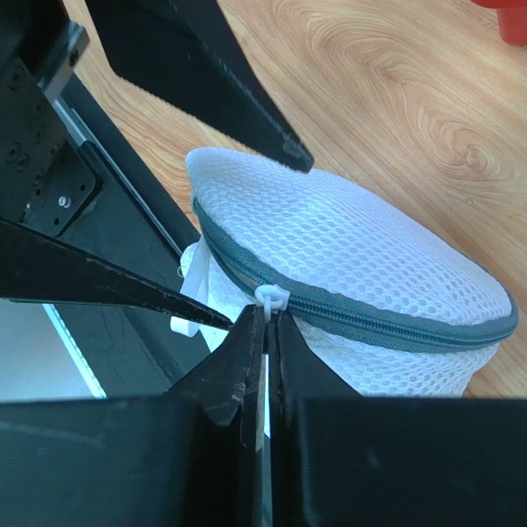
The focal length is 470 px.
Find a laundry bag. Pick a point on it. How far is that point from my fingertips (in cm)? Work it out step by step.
Where the fingertips would meet: pixel (268, 316), depth: about 14.9 cm
Laundry bag: pixel (310, 249), depth: about 15.6 cm
Ahead = object depth - fingertip depth = 15.6 - 14.9 = 0.7 cm
Right of the fingertips: about 1.4 cm
Down from the fingertips: about -2.1 cm
Total distance = sqrt(ahead^2 + right^2 + down^2) = sqrt(0.7^2 + 1.4^2 + (-2.1)^2) = 2.6 cm
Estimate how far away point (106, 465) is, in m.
0.03
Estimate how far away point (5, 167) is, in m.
0.13
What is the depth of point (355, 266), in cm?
15.4
